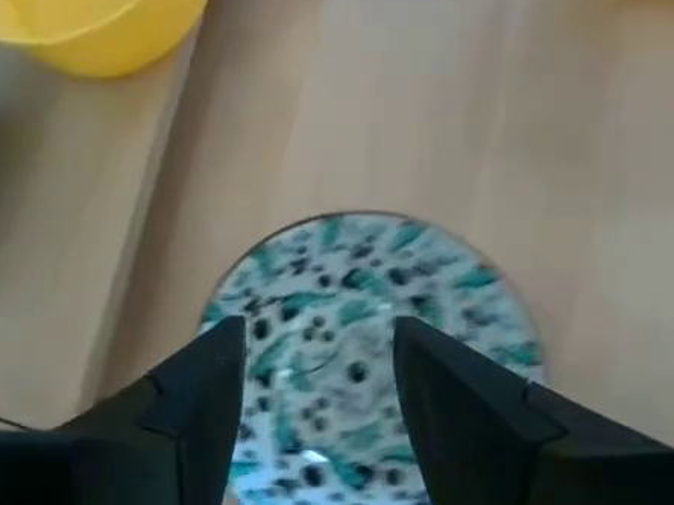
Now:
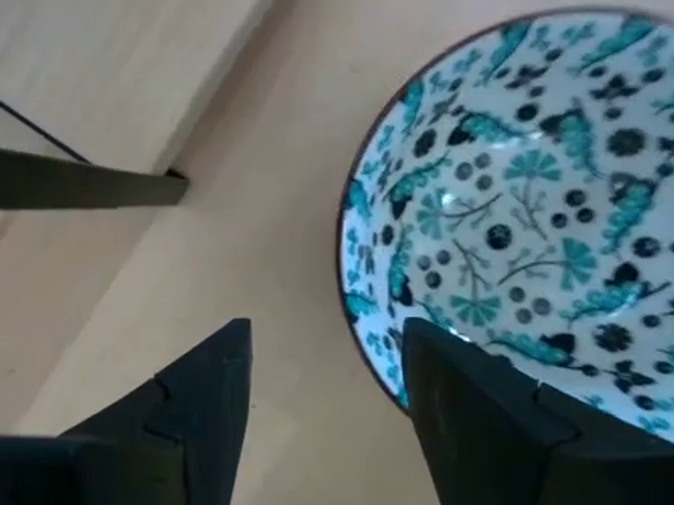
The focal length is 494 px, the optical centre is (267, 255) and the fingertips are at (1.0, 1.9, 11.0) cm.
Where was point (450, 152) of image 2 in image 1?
[290, 326]
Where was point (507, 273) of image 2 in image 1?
[376, 396]
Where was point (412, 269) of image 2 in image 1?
[297, 421]
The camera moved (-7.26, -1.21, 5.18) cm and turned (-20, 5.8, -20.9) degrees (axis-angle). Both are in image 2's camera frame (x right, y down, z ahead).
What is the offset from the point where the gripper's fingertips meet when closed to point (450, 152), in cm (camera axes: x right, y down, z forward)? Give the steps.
Same point in image 1: (290, 326)
Lens distortion: small
Corrected for the turn = (290, 326) rotated by (20, -5.8, 20.9) degrees = (245, 150)
Parallax in x = 245 - 450 = -205 px
Pixels from centre = 245 - 267 = -22 px
Depth = (focal length · move right - pixels from centre · move ahead) / parallax = (494 · (-7.26) - (-22) · 5.18) / (-205) = (-3586.44 - (-113.96)) / (-205) = -3472.48 / (-205) = 16.9 cm
Right of the camera = (x - centre x) · depth / focal length = (450 - 267) · 16.9 / 494 = 6.3 cm
Down from the camera = (y - centre y) · depth / focal length = (152 - 255) · 16.9 / 494 = -3.5 cm
From the fingertips = (right, down, depth) - fingertips = (6.3, -3.5, 16.9) - (1.0, 1.9, 11.0) = (5.3, -5.4, 5.9) cm
Is that point where the fingertips would close? no
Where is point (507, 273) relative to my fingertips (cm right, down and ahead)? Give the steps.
Same point in image 1: (376, 396)
Lens distortion: small
Corrected for the turn = (376, 396) rotated by (20, -5.8, 20.9) degrees = (298, 242)
Parallax in x = 298 - 507 = -209 px
Pixels from centre = 298 - 267 = 31 px
Depth = (focal length · move right - pixels from centre · move ahead) / parallax = (494 · (-7.26) - 31 · 5.18) / (-209) = (-3586.44 - 160.58) / (-209) = -3747.02 / (-209) = 17.9 cm
Right of the camera = (x - centre x) · depth / focal length = (507 - 267) · 17.9 / 494 = 8.7 cm
Down from the camera = (y - centre y) · depth / focal length = (273 - 255) · 17.9 / 494 = 0.7 cm
From the fingertips = (right, down, depth) - fingertips = (8.7, 0.7, 17.9) - (1.0, 1.9, 11.0) = (7.7, -1.2, 6.9) cm
Is that point where the fingertips would close? no
